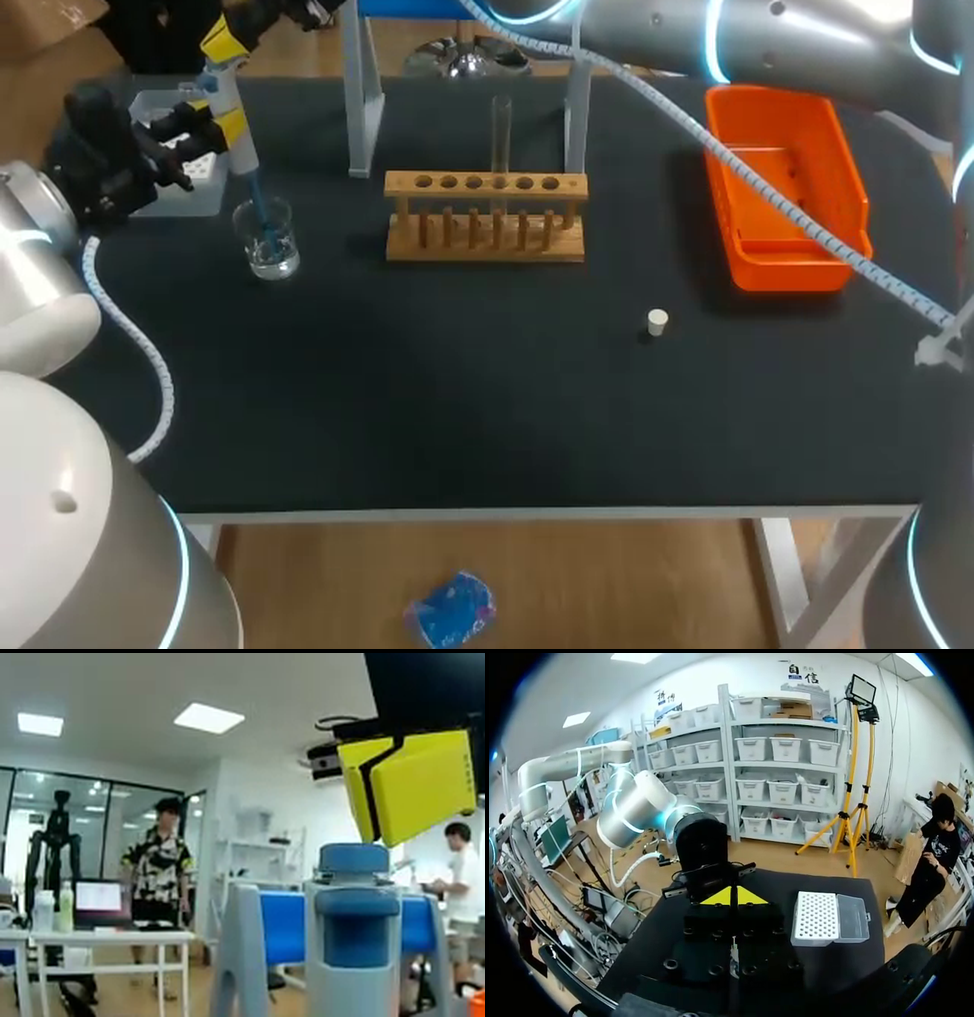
The camera sees the pipette seen at (351,977) at a depth of 0.09 m.
The range offset of pixel (107,814) beyond pixel (92,667) is 2.68 m.
Of the pair pixel (257,882) and pixel (464,909), the one farther out is pixel (257,882).
Seen from the camera, pixel (435,805) lies at a depth of 0.09 m.
From the viewpoint of this photo, pixel (239,889) is 0.34 m away.
From the viewpoint of this photo, pixel (92,817) is 5.57 m away.
